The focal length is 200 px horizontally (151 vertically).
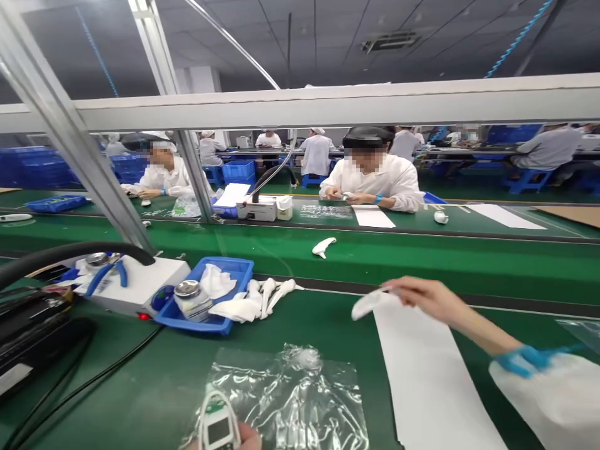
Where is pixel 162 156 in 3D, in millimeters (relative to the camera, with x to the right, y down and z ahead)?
(-848, -563, 1092)

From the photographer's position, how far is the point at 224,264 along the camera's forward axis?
503 mm

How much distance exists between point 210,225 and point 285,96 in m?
0.71

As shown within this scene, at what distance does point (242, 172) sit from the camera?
127.74 inches

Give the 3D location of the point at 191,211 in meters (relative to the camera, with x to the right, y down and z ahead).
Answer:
(-0.528, -0.089, 0.888)

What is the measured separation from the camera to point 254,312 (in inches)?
15.02

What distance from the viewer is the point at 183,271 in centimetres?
41.2

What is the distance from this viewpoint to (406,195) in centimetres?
94.5

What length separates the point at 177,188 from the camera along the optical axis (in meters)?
1.02

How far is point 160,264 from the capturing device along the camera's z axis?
15.74 inches

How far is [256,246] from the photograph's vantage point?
0.94 metres

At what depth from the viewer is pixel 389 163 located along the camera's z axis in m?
0.95

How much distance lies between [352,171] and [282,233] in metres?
0.56

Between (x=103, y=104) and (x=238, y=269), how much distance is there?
1.641 feet

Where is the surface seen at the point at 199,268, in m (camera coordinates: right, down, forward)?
(-0.258, 0.148, 0.475)
